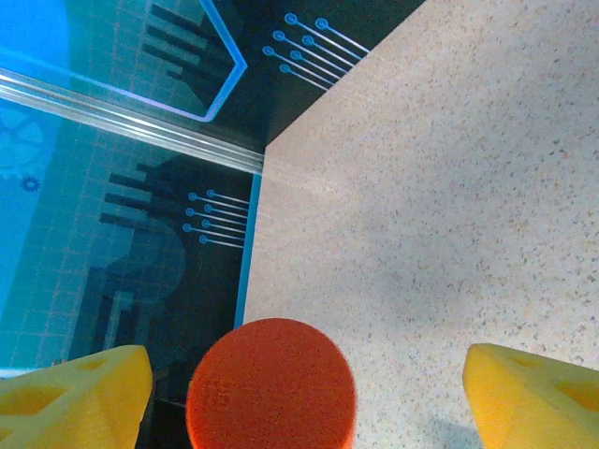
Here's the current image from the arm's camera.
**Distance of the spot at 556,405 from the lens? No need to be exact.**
About 62 millimeters

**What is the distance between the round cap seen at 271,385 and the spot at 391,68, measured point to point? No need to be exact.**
About 474 millimeters

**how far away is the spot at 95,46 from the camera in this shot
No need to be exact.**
About 593 millimeters

